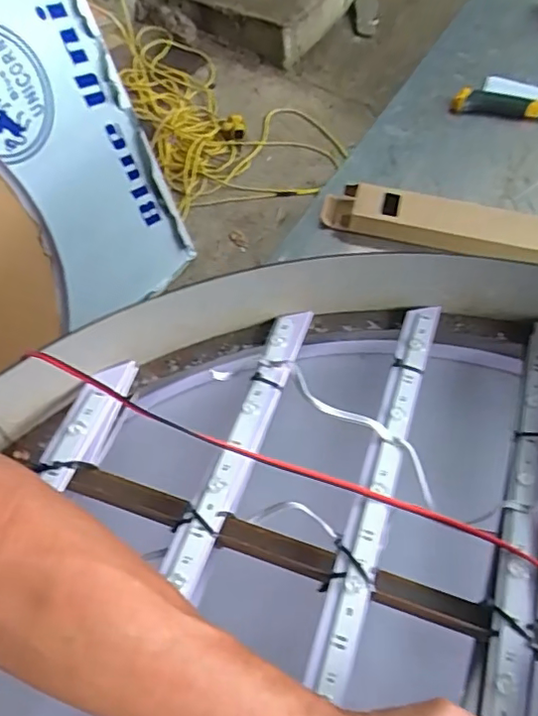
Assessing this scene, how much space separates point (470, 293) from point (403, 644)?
1.036ft

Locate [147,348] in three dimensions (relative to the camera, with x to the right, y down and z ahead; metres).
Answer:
(-0.106, -0.008, 0.497)

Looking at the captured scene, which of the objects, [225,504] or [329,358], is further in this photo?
[329,358]

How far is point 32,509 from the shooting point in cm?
25.8

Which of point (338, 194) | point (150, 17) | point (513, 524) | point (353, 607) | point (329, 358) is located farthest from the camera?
point (150, 17)

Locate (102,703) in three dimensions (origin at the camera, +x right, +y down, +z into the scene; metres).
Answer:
(-0.078, 0.164, 0.261)

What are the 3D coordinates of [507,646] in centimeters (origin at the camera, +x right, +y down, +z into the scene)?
(15.8, 19.0, 36.1)

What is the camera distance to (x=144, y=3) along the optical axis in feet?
7.831

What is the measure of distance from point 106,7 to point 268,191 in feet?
2.431

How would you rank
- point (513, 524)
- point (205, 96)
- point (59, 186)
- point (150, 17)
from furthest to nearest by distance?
point (150, 17)
point (205, 96)
point (59, 186)
point (513, 524)

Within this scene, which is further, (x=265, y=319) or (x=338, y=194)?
(x=338, y=194)

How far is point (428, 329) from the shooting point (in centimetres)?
53.2

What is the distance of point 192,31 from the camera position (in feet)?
7.727

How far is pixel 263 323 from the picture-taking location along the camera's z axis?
0.541m

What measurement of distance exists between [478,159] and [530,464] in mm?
531

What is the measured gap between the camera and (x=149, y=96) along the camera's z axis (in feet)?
6.806

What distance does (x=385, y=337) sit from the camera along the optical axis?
0.592 metres

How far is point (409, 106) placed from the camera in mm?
905

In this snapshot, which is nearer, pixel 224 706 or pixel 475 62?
pixel 224 706

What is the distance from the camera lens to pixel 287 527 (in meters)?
0.431

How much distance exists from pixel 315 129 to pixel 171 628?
6.540 ft

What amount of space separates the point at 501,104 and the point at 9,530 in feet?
2.965

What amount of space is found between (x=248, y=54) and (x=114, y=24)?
74.8cm
